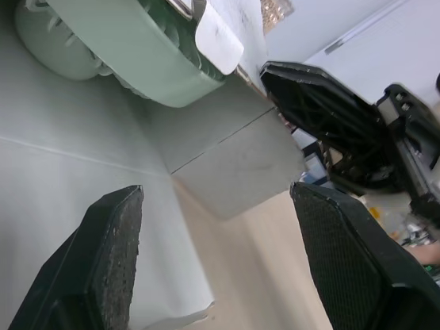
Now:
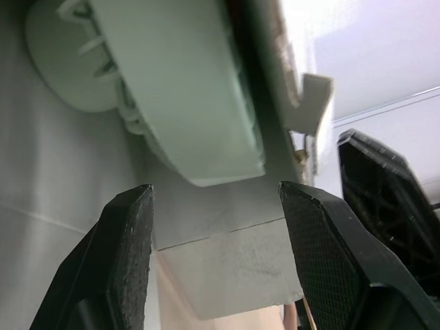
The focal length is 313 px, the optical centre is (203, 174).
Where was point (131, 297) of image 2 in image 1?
on the gripper
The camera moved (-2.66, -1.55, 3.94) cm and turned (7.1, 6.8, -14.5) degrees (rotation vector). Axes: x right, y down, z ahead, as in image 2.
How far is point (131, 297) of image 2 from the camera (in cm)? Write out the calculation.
Same point in image 1: it moves with the camera, so can't triangulate
Depth by eye ≈ 7.0 cm
